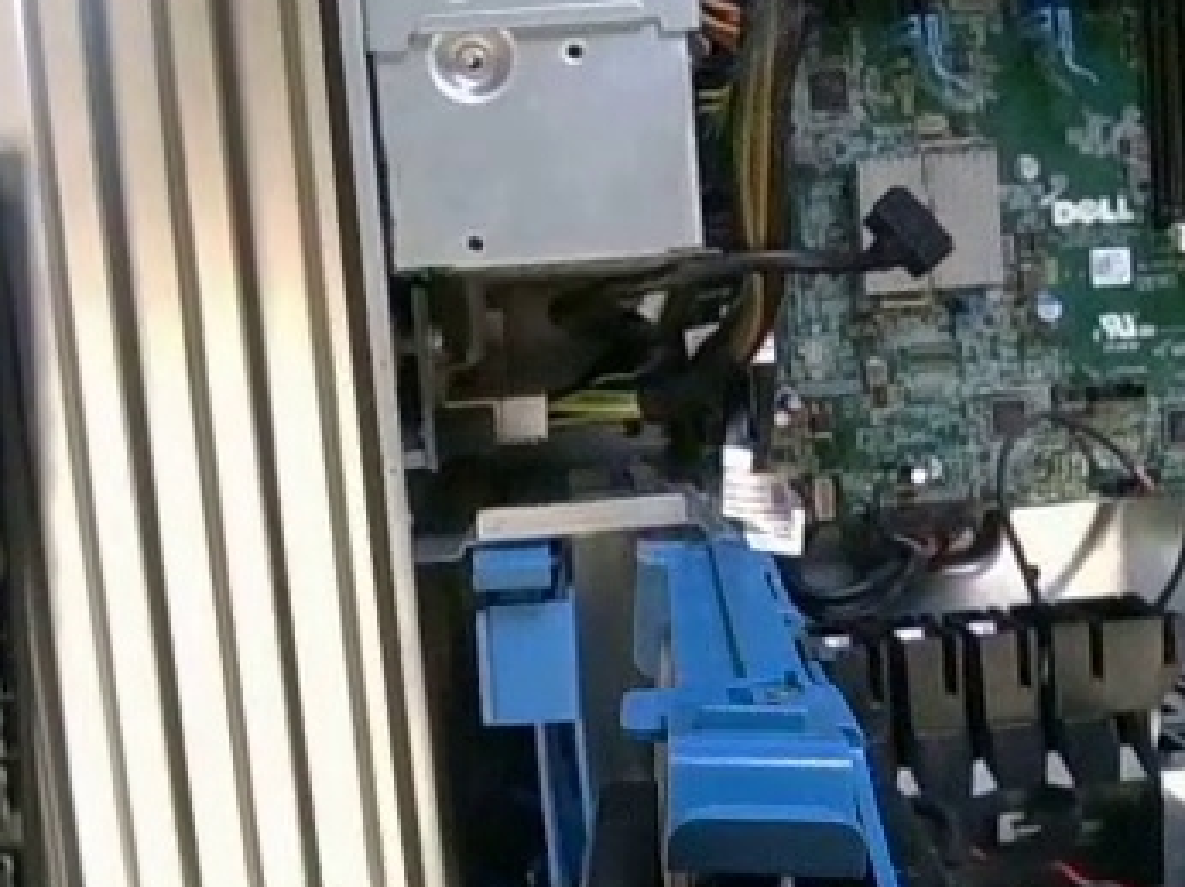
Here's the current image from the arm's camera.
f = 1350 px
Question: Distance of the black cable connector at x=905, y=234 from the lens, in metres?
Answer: 0.361 m

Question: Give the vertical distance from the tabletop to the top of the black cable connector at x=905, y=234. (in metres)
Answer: 0.086 m

